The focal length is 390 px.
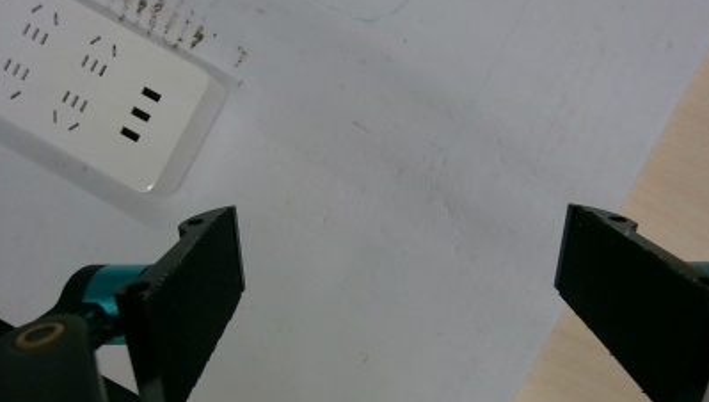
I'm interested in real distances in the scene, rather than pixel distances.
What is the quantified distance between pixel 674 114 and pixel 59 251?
1.434ft

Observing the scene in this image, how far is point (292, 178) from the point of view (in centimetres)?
26.6

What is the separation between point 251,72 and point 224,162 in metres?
0.07

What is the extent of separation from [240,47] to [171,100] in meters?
0.06

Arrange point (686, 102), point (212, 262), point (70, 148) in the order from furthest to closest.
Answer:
point (686, 102), point (70, 148), point (212, 262)

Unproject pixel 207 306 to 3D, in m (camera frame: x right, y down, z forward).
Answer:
(-0.032, 0.023, 0.083)

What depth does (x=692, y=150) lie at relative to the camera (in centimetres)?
26.2

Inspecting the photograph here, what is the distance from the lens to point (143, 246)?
0.27 metres

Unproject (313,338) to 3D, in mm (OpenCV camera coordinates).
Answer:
(-28, 94, 264)

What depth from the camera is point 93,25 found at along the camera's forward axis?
24.1 cm

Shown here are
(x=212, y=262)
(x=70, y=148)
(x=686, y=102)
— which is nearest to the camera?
(x=212, y=262)

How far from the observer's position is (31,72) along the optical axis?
24.2 cm

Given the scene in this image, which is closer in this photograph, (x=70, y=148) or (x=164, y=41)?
(x=70, y=148)

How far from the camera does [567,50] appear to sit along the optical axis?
0.26 meters

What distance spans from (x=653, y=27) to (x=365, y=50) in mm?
198

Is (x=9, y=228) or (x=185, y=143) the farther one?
(x=9, y=228)

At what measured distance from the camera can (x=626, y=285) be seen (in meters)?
0.08

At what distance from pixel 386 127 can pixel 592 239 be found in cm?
18.8

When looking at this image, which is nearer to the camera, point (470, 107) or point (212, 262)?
point (212, 262)

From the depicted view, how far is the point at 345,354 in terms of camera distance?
26.3cm

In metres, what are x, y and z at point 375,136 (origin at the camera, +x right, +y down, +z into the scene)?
(0.015, -0.044, 0.264)

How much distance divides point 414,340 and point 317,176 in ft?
0.43

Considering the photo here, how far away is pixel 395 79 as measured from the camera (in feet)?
0.87
